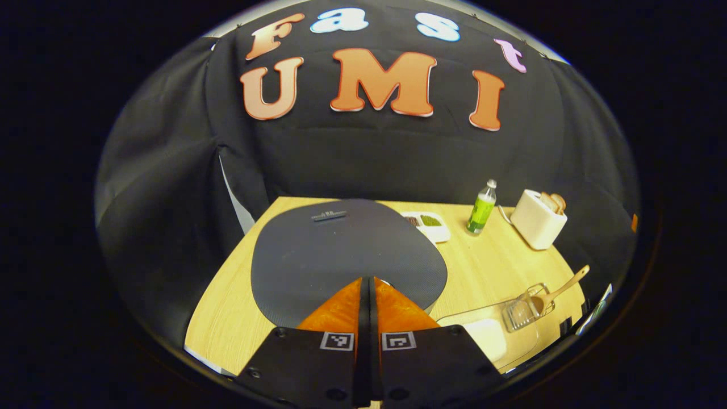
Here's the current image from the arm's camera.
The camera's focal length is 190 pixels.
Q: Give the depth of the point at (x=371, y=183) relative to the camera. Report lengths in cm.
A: Estimated at 74.6 centimeters.
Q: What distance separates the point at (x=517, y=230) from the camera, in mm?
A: Its depth is about 519 millimeters.
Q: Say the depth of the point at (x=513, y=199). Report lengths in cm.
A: Depth: 68.6 centimeters.
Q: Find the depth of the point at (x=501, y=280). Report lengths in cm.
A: Somewhere near 33.0 centimeters.
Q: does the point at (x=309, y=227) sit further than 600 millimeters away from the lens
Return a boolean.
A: false
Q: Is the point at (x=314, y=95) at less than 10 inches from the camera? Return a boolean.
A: false
